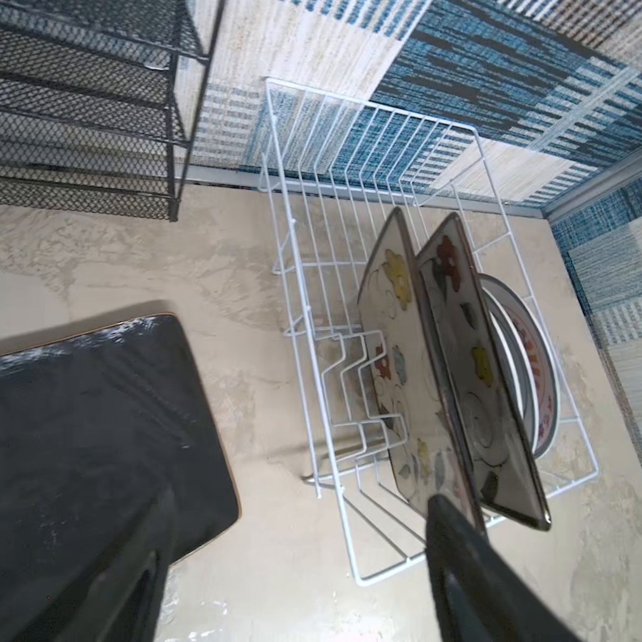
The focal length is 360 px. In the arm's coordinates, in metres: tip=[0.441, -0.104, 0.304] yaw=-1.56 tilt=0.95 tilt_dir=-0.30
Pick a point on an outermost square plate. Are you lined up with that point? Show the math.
Outermost square plate: at (506, 478)
Spot straight below the gripper: (185, 491)
Error right in the image ≈ 0.202 m
Error up in the image ≈ 0.009 m
Image right, in the arm's axes = (cos(yaw), sin(yaw)) = (cos(-1.56), sin(-1.56)) = (0.011, -1.000)
Image up, in the arm's axes = (-sin(yaw), cos(yaw)) = (1.000, 0.011)
Move = error right * image right + error up * image up = 0.202 * (0.011, -1.000) + 0.009 * (1.000, 0.011) = (0.011, -0.202) m
Goal = tip + move = (0.441, -0.104) + (0.011, -0.202) = (0.452, -0.306) m
Length of the move = sqrt(0.011^2 + (-0.202)^2) = 0.202 m
Lined up (within 0.02 m)? 0.202 >= 0.02, so no
